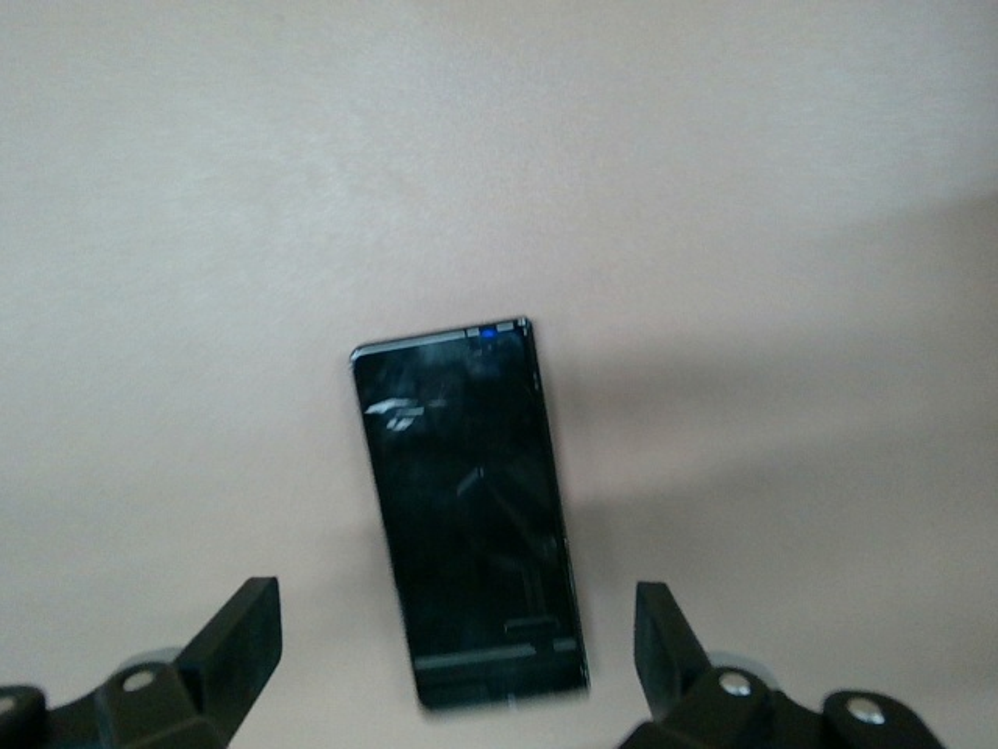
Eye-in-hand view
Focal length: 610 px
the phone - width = 71 millimetres
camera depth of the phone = 234 millimetres
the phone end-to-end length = 156 millimetres
